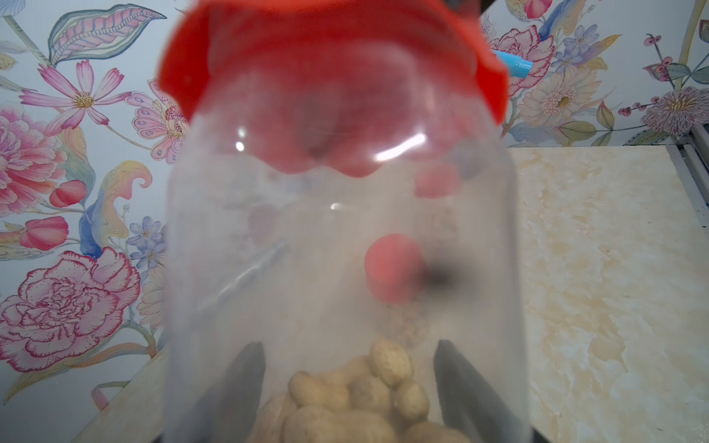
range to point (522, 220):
42.6 cm
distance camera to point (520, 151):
57.4 cm
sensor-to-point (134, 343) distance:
41.3 cm
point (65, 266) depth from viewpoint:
34.0 cm
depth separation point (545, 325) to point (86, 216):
5.0 cm
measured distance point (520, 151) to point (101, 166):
78.7 cm
